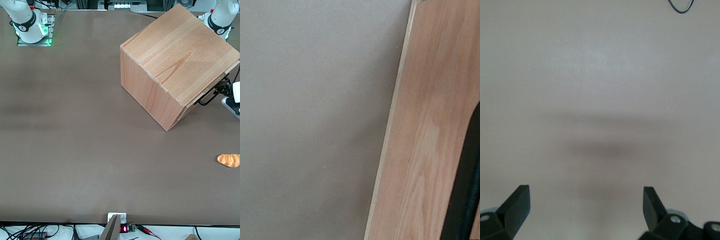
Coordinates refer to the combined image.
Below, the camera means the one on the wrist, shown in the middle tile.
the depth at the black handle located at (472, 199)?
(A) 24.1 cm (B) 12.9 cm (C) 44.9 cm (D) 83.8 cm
B
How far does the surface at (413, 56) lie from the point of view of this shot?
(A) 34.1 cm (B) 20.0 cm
A
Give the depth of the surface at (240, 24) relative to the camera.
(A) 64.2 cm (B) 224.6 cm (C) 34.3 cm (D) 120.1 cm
C
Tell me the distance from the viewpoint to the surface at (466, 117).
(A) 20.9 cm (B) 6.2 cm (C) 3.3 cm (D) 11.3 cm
A
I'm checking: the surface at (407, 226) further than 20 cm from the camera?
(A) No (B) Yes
B
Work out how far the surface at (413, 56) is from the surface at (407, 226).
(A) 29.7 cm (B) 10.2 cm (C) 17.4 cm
C
